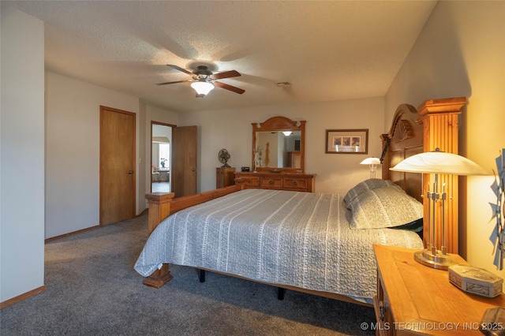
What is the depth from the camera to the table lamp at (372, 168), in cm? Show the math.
Edge pixels: (371, 157), (371, 178)
Physical size across the line of sight ≈ 30.0 cm
Size in pixels = 178 - 157 = 21 px
Focal length ≈ 230 px
Depth = focal length · physical size / size in pixels = 230 · 30.0 / 21 = 328.6 cm
